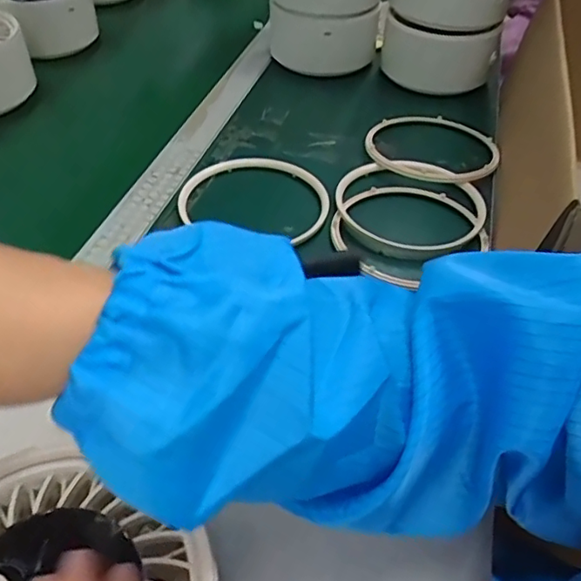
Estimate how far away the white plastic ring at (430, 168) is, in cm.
60.0
